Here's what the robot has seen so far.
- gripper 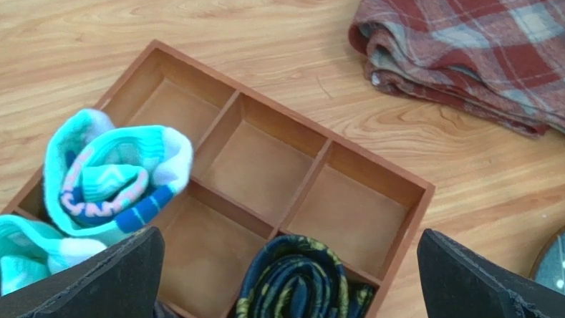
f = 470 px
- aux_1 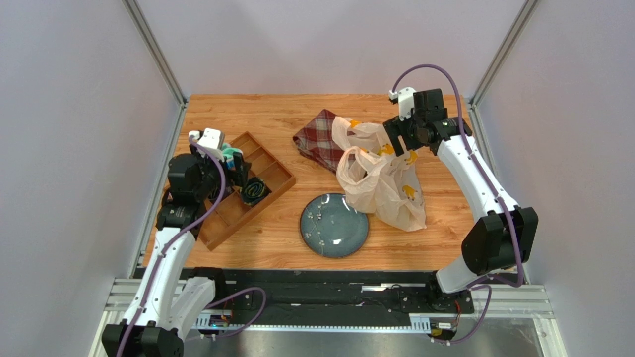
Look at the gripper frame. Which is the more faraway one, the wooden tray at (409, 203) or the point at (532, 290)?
wooden tray at (409, 203)

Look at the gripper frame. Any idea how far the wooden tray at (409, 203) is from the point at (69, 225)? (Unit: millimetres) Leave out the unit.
249

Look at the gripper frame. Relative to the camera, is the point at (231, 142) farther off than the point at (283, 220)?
yes

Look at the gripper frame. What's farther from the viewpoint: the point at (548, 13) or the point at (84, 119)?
point at (548, 13)

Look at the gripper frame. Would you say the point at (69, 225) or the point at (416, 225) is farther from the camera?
point at (416, 225)

